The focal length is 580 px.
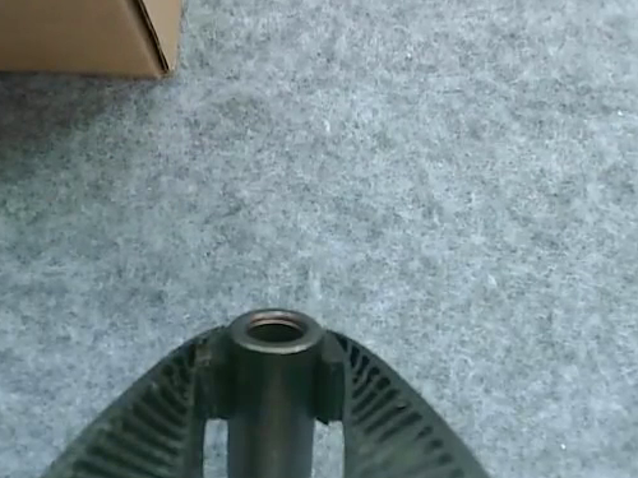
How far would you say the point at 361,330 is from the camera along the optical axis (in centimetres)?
14.9

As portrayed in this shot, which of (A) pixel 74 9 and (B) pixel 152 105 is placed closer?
(A) pixel 74 9

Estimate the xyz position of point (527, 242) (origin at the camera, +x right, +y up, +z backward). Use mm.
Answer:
(56, -1, -157)

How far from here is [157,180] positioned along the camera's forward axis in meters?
0.16

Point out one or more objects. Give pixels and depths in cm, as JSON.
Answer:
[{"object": "black sleeve", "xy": [269, 426], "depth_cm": 11.2}, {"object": "box", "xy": [78, 1], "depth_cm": 13.0}]

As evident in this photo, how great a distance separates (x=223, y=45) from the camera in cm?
16.8

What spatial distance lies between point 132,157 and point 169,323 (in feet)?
0.15

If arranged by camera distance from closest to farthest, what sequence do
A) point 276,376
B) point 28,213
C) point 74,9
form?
1. point 276,376
2. point 74,9
3. point 28,213

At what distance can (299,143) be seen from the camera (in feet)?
0.53

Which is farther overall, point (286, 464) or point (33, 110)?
point (33, 110)

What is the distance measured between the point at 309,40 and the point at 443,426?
4.62 inches

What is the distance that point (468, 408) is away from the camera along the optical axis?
0.15m

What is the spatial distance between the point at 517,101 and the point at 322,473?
114 millimetres

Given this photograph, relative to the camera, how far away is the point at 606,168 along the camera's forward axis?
0.534 feet

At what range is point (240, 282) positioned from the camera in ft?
0.50

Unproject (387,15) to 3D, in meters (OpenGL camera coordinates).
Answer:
(0.020, 0.066, -0.171)

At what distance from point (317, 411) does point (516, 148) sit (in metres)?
0.09

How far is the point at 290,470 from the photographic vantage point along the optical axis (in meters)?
0.12
